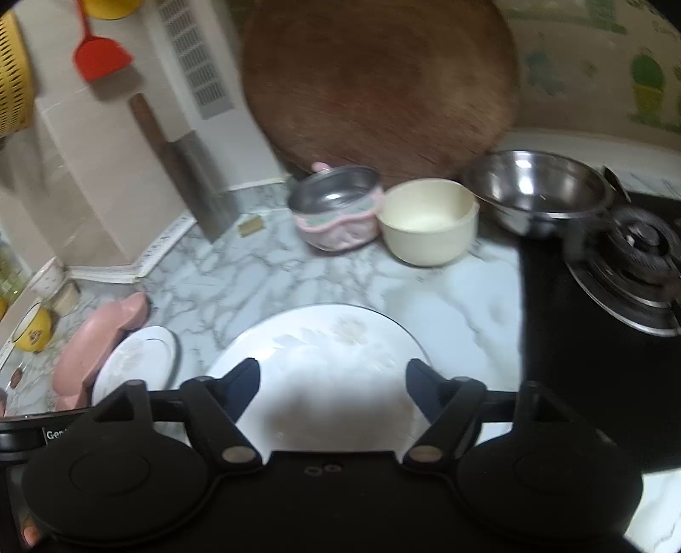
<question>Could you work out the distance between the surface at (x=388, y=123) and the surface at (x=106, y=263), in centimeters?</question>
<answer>That's roughly 52.5 cm.</answer>
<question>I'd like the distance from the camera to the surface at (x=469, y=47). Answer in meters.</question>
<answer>It's about 0.272 m away.</answer>
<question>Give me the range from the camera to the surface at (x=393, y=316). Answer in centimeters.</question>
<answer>Its depth is about 30.8 cm.</answer>
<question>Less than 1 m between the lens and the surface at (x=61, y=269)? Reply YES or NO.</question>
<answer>YES</answer>
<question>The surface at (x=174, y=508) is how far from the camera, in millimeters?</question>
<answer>Close to 38 mm.</answer>
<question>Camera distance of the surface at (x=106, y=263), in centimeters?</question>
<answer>I'd estimate 46.7 cm.</answer>
